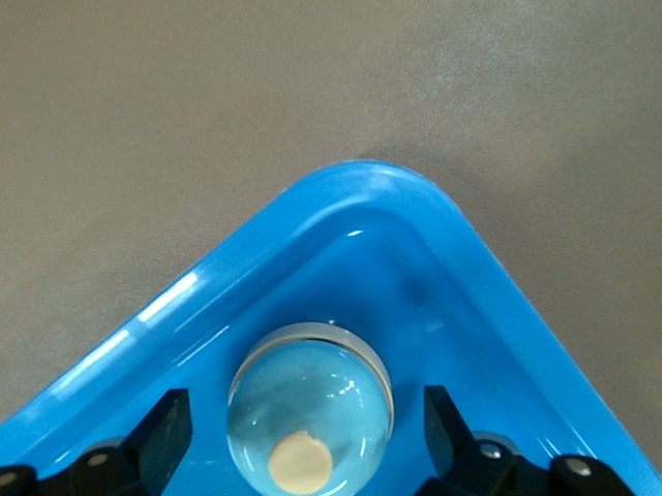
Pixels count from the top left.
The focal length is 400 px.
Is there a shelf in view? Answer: no
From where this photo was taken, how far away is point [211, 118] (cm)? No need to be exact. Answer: 15 cm
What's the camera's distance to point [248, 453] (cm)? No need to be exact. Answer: 13 cm
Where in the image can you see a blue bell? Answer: [310, 398]
